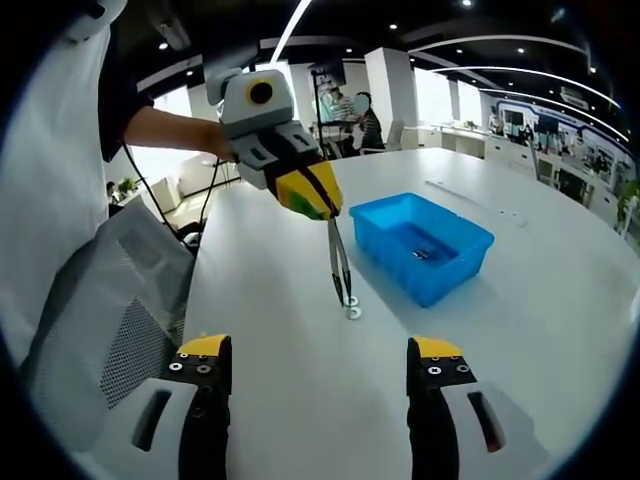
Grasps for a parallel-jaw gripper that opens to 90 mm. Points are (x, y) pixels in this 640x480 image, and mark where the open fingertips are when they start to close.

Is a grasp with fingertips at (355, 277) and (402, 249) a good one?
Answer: No

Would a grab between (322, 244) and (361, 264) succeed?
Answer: Yes

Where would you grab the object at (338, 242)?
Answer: [[326, 247], [355, 260]]

